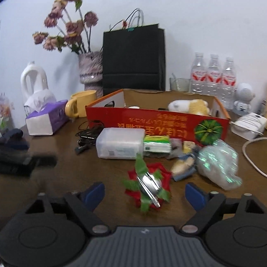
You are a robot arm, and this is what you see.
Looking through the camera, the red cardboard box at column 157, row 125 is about 12.4 inches away.
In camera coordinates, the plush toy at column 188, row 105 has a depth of 16.9 inches.
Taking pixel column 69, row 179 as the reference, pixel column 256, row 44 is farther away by 6.2 inches.
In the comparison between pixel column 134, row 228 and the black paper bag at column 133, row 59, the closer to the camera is pixel column 134, row 228.
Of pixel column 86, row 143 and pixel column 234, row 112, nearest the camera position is pixel column 86, row 143.
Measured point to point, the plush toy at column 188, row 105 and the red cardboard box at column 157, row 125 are 6.9 inches apart.
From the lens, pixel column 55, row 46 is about 21.2 inches away.
